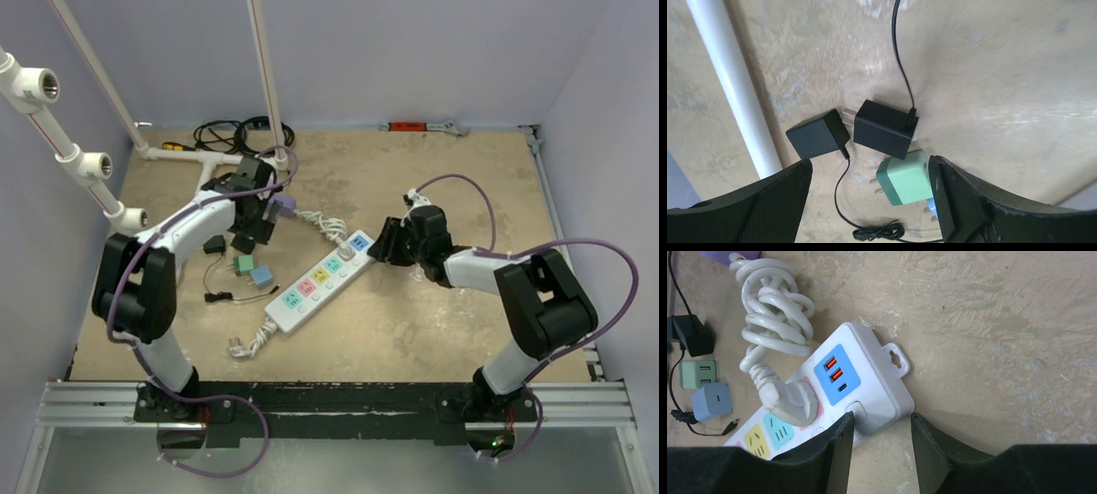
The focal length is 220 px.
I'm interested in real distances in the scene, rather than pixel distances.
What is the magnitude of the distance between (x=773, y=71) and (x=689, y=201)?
12.26 inches

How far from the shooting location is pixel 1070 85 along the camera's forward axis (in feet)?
0.51

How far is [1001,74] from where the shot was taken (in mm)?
164

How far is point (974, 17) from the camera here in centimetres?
15.4

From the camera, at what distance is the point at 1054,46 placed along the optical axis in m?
0.15

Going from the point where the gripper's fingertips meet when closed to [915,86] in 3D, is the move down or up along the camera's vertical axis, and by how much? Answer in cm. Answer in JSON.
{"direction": "up", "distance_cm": 5.5}

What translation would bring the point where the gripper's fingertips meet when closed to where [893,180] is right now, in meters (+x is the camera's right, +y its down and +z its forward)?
(0.015, 0.028, 0.048)

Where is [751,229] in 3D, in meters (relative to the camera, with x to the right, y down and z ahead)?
(-0.045, 0.035, 0.072)

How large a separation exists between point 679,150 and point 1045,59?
443mm

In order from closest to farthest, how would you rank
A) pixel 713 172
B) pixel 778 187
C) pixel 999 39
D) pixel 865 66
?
pixel 778 187
pixel 999 39
pixel 865 66
pixel 713 172

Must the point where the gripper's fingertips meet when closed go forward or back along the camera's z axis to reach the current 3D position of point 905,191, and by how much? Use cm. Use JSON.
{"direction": "forward", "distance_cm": 5.0}

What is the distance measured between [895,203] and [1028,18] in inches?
7.21

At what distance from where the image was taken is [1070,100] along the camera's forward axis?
15.9 centimetres

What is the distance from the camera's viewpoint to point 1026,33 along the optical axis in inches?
5.91

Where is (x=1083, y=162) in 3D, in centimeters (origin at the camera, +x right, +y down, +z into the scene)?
(16.0, 3.2, 17.4)

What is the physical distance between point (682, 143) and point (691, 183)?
0.08 meters

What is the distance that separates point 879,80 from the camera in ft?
0.63

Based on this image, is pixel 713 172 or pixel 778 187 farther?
pixel 713 172

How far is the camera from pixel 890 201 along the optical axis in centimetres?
20.8

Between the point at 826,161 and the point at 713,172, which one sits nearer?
the point at 826,161

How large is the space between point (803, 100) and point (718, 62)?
0.260 feet

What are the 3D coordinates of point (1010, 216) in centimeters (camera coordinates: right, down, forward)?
(3.7, 2.8, 6.4)

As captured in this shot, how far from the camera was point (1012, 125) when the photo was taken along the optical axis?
0.18 m

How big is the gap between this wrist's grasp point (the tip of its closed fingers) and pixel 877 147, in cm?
3.8

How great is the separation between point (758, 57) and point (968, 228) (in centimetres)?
23.0

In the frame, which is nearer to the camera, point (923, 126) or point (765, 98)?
point (923, 126)

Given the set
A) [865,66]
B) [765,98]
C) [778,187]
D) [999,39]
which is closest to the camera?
[778,187]
